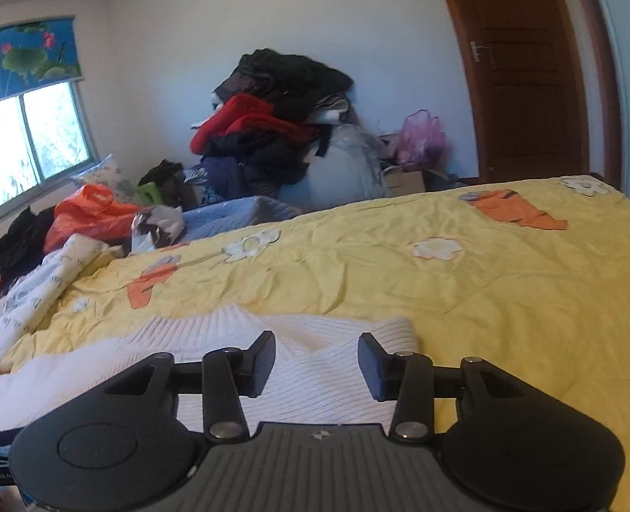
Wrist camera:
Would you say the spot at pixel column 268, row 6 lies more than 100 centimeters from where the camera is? Yes
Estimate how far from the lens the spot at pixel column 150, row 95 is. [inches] 84.4 inches
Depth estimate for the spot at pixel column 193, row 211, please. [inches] 31.5 inches
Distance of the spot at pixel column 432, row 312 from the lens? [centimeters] 25.3 centimeters
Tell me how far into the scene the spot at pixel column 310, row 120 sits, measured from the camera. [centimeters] 158.6 centimeters
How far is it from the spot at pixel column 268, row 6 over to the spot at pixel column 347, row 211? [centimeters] 202.7 centimeters
